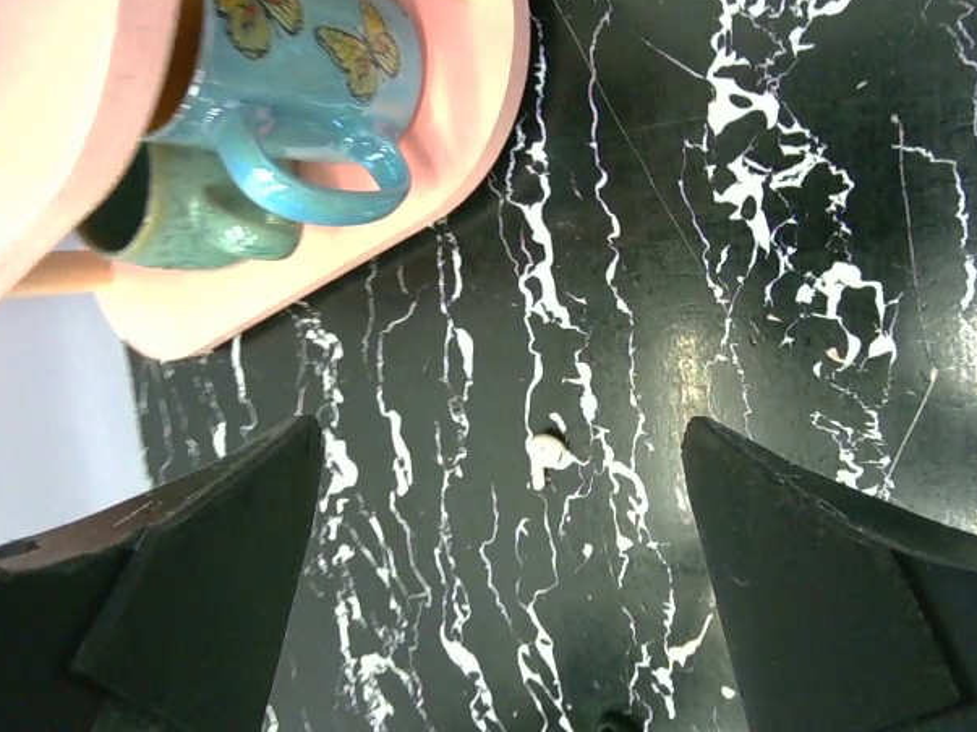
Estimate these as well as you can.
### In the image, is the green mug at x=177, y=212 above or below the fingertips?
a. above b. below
a

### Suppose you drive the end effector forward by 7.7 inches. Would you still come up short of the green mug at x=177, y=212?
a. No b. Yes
a

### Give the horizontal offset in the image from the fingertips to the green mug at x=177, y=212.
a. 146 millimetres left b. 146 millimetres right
a

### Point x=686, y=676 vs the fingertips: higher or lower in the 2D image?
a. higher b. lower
b

